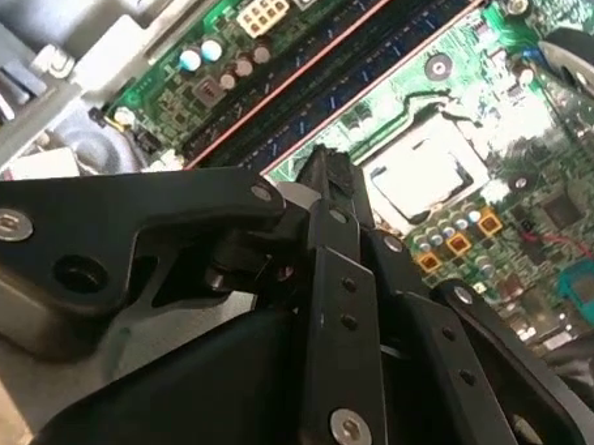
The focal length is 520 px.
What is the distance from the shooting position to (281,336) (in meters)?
0.08

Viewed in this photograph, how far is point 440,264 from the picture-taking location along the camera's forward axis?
273 mm

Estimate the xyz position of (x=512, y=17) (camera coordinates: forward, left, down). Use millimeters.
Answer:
(205, -89, -84)

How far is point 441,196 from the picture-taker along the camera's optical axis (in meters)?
0.25

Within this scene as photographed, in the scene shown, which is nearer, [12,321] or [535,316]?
[12,321]

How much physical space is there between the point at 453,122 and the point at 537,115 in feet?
0.13

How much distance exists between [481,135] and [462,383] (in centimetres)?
17.9

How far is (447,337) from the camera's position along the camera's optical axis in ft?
0.30

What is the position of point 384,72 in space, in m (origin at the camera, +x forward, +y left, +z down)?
(0.188, -0.032, -0.056)

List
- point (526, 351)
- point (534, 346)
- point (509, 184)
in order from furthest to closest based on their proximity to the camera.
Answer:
1. point (534, 346)
2. point (509, 184)
3. point (526, 351)

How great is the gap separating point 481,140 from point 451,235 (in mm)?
52

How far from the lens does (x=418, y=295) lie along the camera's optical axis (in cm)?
10.0

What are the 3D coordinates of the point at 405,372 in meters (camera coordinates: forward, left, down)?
(0.087, -0.018, 0.025)

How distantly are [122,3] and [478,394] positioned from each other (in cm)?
21.1

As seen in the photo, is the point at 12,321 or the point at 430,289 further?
the point at 430,289

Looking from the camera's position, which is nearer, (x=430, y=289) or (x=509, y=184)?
(x=430, y=289)

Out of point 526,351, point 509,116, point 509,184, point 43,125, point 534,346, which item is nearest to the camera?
point 526,351

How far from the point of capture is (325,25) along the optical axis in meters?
0.20

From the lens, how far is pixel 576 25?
20.7cm

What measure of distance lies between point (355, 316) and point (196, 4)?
174 millimetres

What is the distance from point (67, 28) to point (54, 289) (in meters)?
0.20

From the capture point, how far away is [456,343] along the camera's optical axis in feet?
0.29

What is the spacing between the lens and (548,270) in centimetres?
28.2
